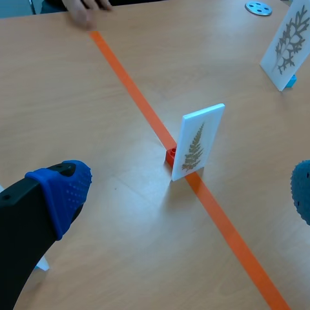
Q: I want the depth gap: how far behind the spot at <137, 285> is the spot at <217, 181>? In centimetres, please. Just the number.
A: 8
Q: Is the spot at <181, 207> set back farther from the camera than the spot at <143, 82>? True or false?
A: false
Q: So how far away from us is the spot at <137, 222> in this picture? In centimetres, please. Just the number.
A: 30
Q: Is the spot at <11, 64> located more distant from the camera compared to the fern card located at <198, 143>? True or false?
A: true
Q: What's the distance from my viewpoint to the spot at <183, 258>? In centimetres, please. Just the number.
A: 28
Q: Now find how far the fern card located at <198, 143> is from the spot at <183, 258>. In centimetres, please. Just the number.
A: 13
